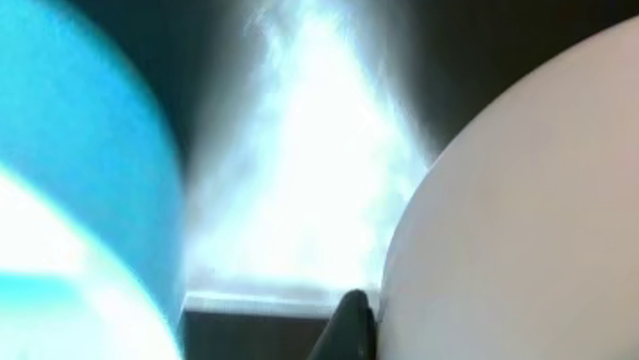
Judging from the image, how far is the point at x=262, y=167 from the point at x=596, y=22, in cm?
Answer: The 3D distance between the point at x=262, y=167 and the point at x=596, y=22 comes to 7 centimetres.
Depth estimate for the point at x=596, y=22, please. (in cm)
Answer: The point at x=596, y=22 has a depth from the camera of 10 centimetres.
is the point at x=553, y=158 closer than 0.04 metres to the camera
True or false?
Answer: false
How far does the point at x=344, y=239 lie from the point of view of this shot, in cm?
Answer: The camera is separated from the point at x=344, y=239 by 14 centimetres.
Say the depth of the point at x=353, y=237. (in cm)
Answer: The depth of the point at x=353, y=237 is 14 centimetres.
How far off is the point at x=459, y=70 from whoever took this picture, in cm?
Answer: Relative to the camera, the point at x=459, y=70 sits at a depth of 11 centimetres.
